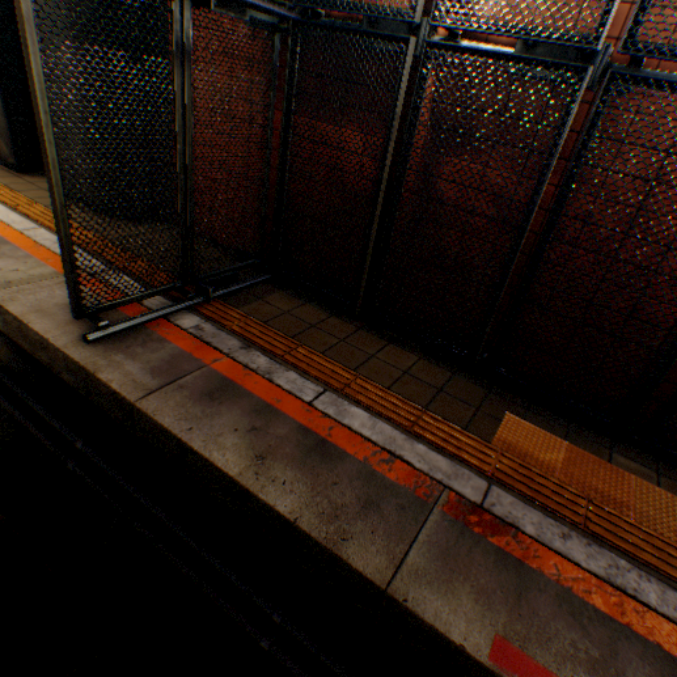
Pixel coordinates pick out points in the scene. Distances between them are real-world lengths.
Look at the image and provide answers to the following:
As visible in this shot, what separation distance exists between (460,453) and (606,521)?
997 mm

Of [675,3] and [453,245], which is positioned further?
[453,245]

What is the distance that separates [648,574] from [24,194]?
25.4ft

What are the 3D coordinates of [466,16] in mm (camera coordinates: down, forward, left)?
(-2397, 3066, -961)

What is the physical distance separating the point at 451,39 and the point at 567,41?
869 millimetres

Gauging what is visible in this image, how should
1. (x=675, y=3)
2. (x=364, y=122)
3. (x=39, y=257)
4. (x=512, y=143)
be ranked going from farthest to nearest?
(x=39, y=257), (x=364, y=122), (x=512, y=143), (x=675, y=3)

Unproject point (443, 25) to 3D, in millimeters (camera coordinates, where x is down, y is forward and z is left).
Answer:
(-2204, 2912, -743)

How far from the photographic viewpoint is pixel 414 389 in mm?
3531

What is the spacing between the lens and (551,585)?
223cm

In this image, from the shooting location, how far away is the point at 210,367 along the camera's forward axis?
339 centimetres

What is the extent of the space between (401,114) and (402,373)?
7.40 feet

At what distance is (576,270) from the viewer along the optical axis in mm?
2997

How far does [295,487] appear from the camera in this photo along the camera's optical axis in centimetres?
254

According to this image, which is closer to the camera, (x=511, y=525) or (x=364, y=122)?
(x=511, y=525)

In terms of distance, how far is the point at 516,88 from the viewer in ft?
9.98

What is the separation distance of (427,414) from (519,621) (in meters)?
1.47

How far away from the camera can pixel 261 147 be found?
168 inches

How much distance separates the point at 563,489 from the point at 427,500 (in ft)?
3.35

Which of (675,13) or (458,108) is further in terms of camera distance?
(458,108)

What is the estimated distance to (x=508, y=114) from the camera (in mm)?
3131

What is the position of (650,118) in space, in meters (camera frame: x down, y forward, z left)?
(-1.46, 2.67, -2.07)

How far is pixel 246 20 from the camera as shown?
11.2 ft

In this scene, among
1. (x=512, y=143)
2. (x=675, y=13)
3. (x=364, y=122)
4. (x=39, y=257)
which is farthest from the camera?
(x=39, y=257)
